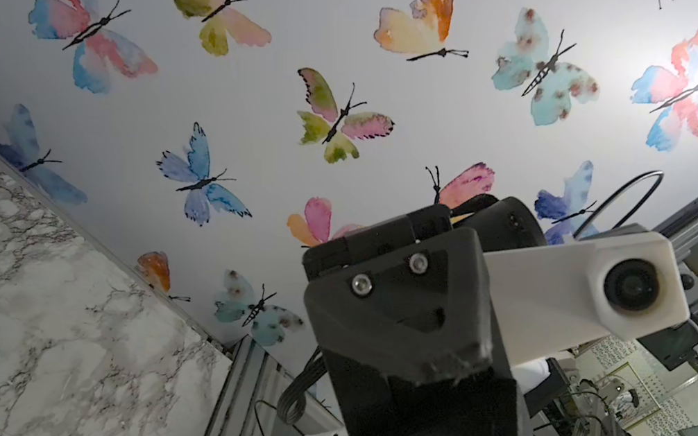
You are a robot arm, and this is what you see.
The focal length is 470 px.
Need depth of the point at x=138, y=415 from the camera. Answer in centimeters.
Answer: Somewhere near 57.5 centimeters.
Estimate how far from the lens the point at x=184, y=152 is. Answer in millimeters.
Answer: Somewhere near 697 millimeters.
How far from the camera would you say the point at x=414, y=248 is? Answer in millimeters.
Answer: 157 millimeters from the camera.
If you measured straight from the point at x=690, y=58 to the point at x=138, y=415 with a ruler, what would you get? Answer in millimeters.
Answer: About 822 millimeters apart.
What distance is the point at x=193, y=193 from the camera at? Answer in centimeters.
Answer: Somewhere near 72.2 centimeters.
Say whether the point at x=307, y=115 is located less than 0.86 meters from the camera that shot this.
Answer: yes
